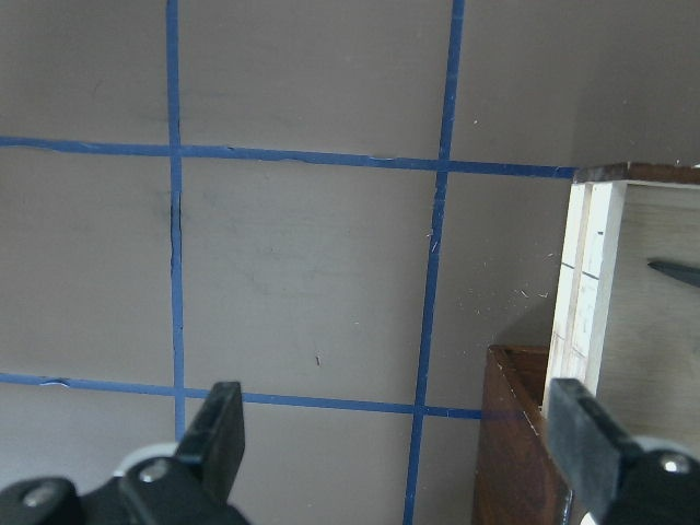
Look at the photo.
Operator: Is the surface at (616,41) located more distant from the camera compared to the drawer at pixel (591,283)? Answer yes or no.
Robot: yes
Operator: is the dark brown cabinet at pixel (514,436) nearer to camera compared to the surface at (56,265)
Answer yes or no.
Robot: yes
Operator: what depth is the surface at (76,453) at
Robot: 52.8 centimeters
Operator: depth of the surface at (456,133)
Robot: 44.3 centimeters
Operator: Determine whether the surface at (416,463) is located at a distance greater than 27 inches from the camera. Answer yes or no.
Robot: no
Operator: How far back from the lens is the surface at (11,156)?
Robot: 46.3 centimeters
